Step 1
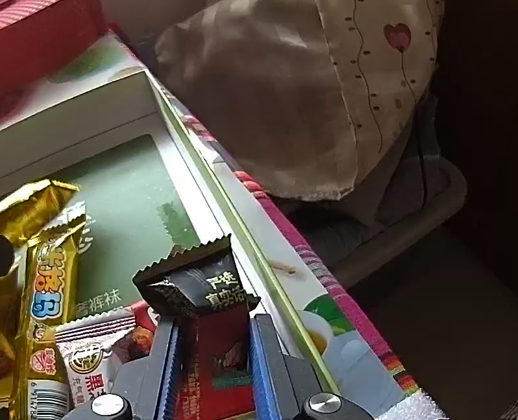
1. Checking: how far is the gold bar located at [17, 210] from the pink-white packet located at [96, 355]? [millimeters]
82 millimeters
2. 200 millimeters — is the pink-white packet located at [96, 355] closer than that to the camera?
yes
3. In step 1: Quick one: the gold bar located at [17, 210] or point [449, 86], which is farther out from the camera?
point [449, 86]
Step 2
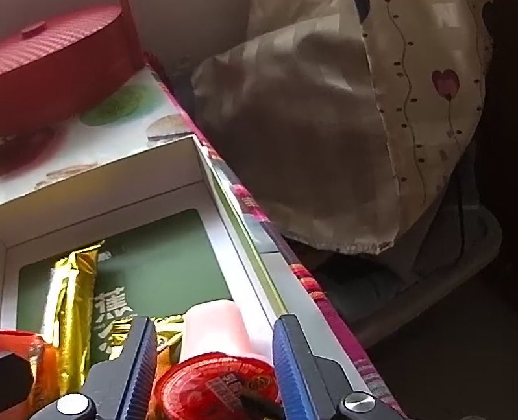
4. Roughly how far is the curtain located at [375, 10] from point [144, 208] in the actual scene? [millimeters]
382 millimeters
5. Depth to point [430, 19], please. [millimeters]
427 millimeters
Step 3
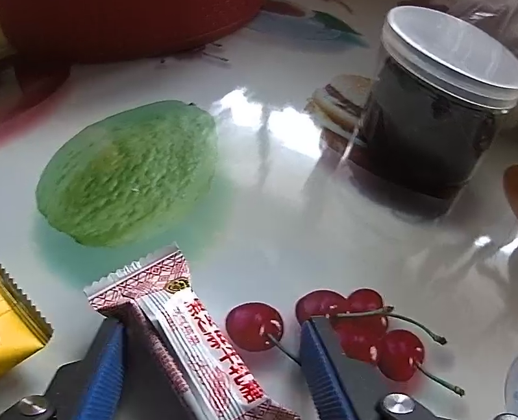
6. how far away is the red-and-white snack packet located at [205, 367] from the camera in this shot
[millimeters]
99 millimeters
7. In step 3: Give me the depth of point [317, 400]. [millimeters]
98 millimeters
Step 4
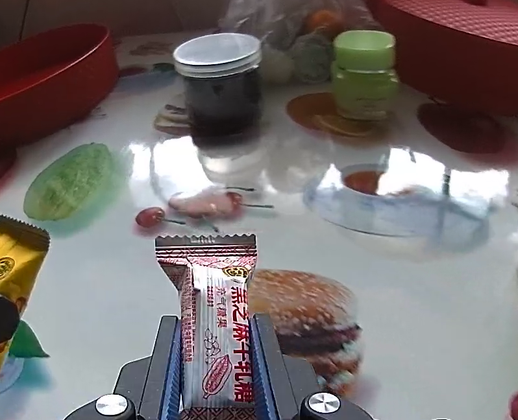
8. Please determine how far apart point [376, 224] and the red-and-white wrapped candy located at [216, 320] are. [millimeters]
150 millimeters
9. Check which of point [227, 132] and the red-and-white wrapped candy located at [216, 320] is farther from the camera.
point [227, 132]
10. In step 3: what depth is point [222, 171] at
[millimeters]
167 millimeters
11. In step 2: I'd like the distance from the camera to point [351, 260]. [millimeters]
580 millimeters
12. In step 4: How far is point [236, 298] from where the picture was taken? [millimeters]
117 millimeters
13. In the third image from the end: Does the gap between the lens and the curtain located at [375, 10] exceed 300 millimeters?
yes
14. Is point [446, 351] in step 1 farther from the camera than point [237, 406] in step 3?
yes
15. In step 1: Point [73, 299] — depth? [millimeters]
151 millimeters
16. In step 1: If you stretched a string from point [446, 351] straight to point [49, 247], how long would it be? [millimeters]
803 millimeters
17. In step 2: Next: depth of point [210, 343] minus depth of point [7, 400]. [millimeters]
37 millimeters
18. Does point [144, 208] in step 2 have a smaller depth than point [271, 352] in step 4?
no
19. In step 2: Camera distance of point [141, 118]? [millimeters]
337 millimeters
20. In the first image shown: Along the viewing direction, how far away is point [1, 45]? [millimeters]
321 millimeters
